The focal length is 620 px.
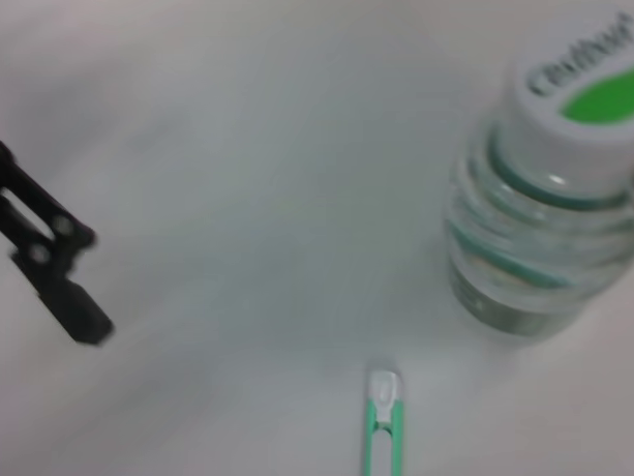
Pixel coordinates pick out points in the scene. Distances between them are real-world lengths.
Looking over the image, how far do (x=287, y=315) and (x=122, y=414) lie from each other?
0.300 ft

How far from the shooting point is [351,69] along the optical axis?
33.0 centimetres

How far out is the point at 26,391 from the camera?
0.315 m

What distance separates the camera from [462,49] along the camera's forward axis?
32.0 centimetres

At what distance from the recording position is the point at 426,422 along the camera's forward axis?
273mm

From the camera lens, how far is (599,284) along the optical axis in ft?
0.599

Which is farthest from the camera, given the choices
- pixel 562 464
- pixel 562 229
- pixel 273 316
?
pixel 273 316

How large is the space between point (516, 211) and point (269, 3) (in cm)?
24.2

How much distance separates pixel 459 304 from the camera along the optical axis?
283 mm

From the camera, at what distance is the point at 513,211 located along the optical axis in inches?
6.25

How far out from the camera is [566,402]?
0.868ft

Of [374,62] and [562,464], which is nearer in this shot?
[562,464]

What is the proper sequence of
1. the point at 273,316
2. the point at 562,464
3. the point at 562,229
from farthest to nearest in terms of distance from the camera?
the point at 273,316, the point at 562,464, the point at 562,229

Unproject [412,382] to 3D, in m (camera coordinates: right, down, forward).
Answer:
(0.042, 0.064, 0.279)

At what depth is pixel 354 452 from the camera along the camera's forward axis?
0.275 meters

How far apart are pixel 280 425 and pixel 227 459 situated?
0.029 m

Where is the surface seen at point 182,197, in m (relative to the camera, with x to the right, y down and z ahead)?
(-0.070, -0.021, 0.328)

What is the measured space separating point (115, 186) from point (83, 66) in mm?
80

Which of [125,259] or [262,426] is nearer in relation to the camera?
[262,426]

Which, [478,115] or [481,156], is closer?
[481,156]

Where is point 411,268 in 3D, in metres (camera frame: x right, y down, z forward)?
(0.044, 0.014, 0.293)

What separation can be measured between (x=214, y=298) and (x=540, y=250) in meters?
0.182

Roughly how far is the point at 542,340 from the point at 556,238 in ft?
0.419
